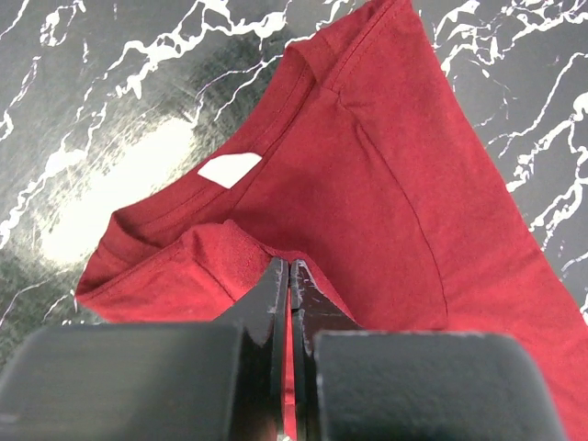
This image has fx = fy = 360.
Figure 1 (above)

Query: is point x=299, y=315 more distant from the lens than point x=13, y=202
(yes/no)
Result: No.
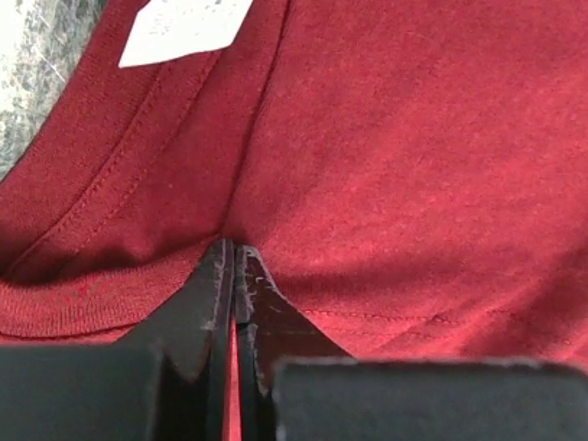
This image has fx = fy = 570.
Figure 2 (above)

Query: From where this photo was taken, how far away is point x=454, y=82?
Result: 5.3 inches.
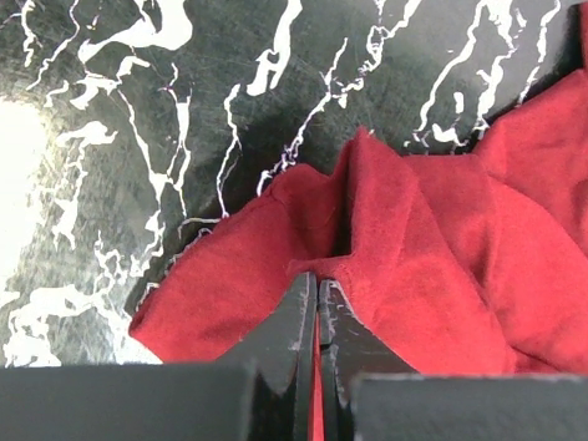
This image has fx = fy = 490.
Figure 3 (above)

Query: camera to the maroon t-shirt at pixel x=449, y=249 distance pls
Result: 9.0 inches.
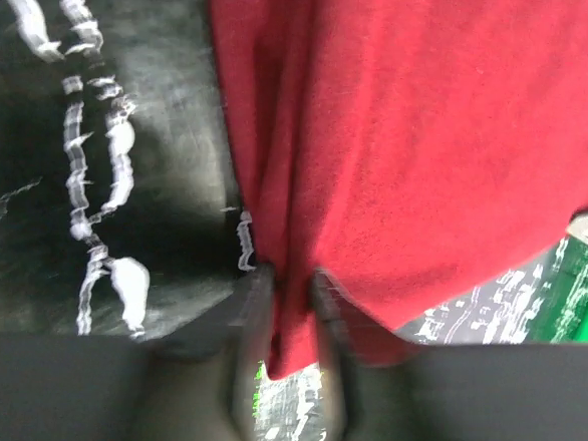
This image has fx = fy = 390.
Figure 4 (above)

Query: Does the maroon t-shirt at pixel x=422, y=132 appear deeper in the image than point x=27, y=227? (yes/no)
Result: Yes.
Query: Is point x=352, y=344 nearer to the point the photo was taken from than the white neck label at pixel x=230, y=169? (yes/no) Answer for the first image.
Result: Yes.
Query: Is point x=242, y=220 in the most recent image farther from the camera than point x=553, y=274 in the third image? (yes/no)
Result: No.
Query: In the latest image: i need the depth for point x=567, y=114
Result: 8.3 inches.
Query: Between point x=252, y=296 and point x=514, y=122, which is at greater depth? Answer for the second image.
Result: Point x=514, y=122.
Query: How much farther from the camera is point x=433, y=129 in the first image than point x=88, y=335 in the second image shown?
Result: 4.2 inches.
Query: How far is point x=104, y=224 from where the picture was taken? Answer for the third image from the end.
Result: 5.3 inches.
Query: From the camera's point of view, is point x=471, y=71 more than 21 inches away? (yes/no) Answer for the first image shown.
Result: No.
